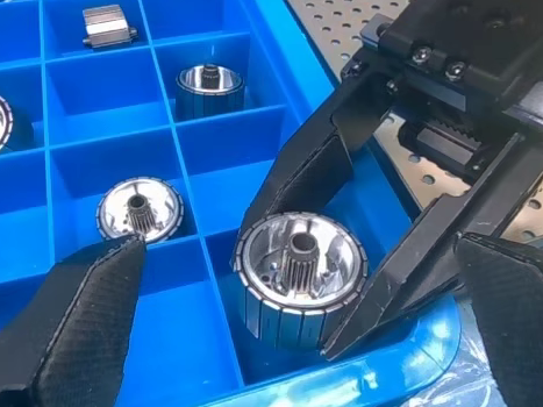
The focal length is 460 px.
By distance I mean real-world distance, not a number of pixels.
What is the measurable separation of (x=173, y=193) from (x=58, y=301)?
4.62 inches

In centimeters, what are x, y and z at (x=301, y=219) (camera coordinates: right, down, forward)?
(0.9, 0.5, 14.3)

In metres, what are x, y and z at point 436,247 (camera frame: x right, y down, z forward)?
(0.043, 0.011, 0.121)

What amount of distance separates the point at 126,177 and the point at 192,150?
1.27 inches

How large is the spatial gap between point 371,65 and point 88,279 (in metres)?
0.12

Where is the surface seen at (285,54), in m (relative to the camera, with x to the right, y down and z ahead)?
(0.006, -0.066, 0.203)

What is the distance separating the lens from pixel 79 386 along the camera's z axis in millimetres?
68

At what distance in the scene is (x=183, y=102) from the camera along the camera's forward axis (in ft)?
0.74

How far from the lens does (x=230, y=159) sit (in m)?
0.22

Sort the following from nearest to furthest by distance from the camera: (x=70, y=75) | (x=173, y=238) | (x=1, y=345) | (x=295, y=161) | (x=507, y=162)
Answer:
(x=1, y=345) → (x=507, y=162) → (x=295, y=161) → (x=173, y=238) → (x=70, y=75)

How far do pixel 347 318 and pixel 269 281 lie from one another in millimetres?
24

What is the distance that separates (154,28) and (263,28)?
3.29 inches

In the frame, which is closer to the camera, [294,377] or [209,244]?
[294,377]

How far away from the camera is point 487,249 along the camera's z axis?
93 mm

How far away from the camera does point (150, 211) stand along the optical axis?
0.586 ft

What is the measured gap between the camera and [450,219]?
0.12 meters

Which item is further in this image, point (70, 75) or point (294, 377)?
point (70, 75)

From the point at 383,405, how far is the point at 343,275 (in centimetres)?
3.8

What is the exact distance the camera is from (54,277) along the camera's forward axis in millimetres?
75

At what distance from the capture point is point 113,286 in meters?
0.08

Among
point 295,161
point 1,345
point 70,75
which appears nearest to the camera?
point 1,345

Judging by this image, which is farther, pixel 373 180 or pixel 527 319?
pixel 373 180

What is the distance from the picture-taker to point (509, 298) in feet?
0.28
